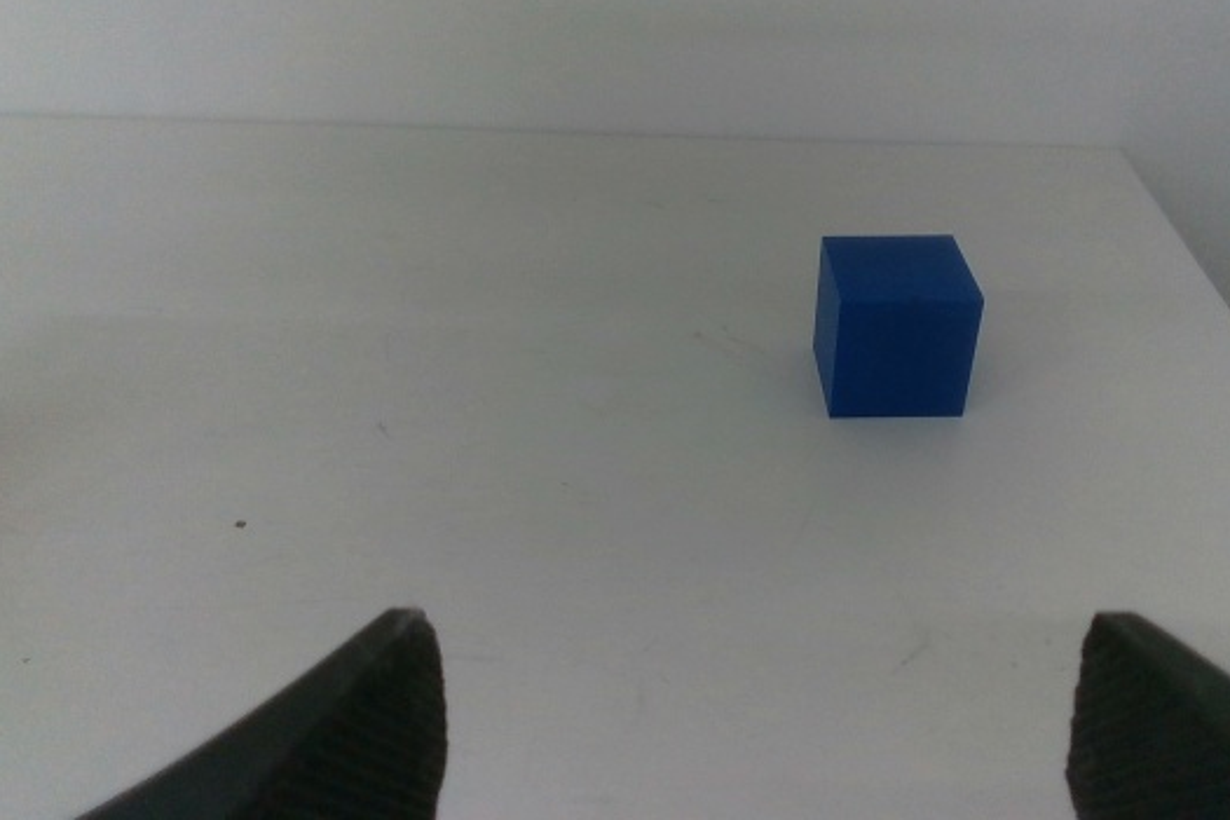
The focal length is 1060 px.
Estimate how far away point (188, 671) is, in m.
0.297
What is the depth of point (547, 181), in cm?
57.3
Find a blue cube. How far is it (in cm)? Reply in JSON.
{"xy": [898, 324], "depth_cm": 37.6}
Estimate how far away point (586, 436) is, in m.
0.387
